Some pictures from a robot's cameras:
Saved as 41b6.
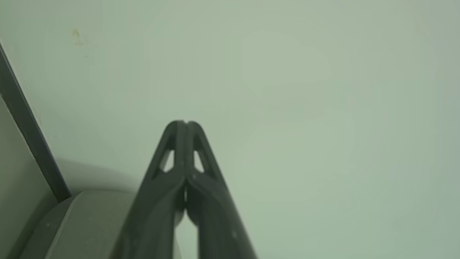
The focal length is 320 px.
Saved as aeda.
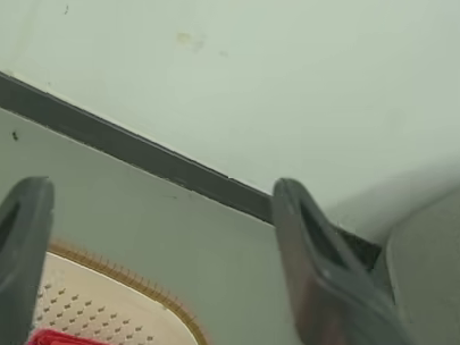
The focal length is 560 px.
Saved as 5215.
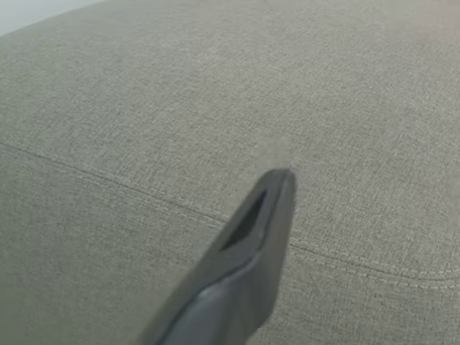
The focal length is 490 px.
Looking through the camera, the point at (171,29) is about 51.5 centimetres away.
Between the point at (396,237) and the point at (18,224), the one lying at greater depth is the point at (18,224).
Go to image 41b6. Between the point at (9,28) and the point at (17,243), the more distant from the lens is the point at (17,243).
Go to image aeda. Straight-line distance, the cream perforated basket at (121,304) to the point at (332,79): 35.3 centimetres.
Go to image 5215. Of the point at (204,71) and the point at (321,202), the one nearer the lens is the point at (321,202).
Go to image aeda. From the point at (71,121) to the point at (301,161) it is 30.3 centimetres.
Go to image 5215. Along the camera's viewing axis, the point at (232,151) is 36.4 centimetres out.
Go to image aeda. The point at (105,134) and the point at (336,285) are 63.2 centimetres apart.
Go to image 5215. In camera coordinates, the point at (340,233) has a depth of 30.9 centimetres.
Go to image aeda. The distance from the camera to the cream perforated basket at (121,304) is 46.1 centimetres.
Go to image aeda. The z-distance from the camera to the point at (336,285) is 8.5 centimetres.
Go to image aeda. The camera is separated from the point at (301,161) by 74.0 centimetres.
